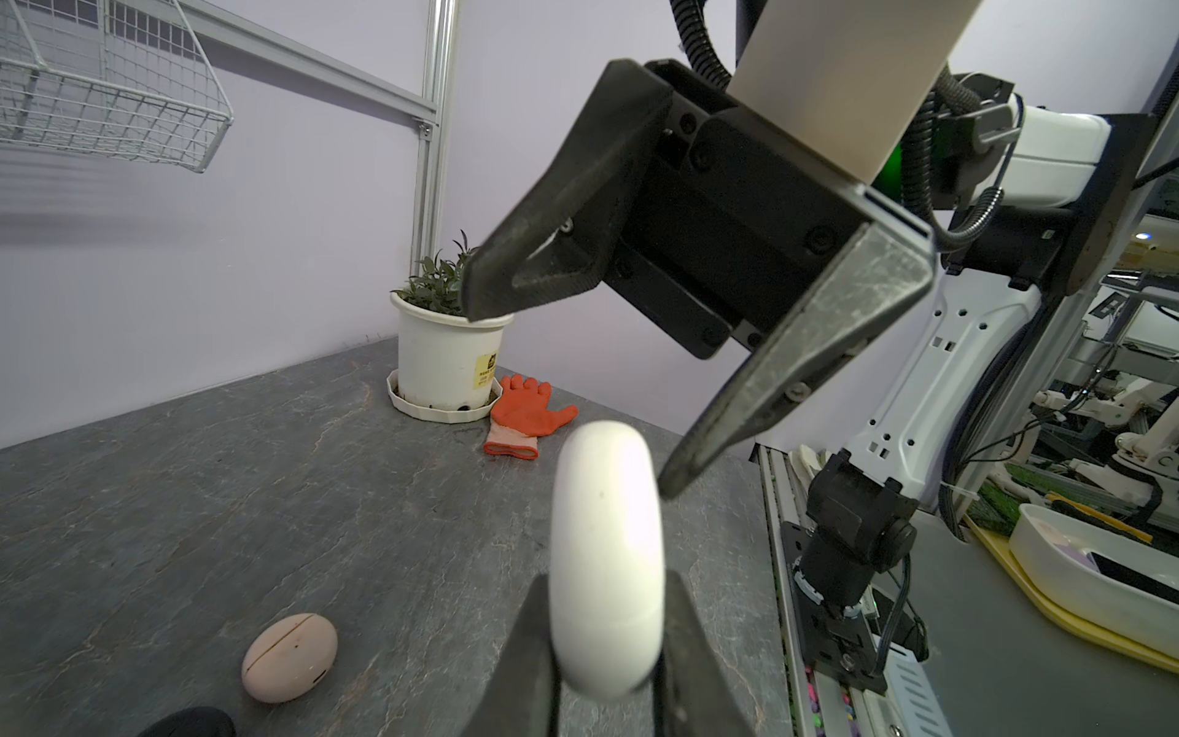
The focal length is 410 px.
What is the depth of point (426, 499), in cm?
43.7
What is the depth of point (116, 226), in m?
0.430
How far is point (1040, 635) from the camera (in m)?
0.475
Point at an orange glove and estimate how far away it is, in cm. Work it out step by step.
Pixel: (522, 413)
Edge pixels: (503, 393), (565, 424)
Size in the image = √((565 − 503)² + (424 − 393)²) = 69 px
Physical size ≈ 10.6 cm
Distance from the camera = focal length × physical size ÷ size in the image = 410 × 10.6 ÷ 69 = 63.0 cm
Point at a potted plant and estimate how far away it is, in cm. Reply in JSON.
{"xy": [448, 349], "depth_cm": 54.6}
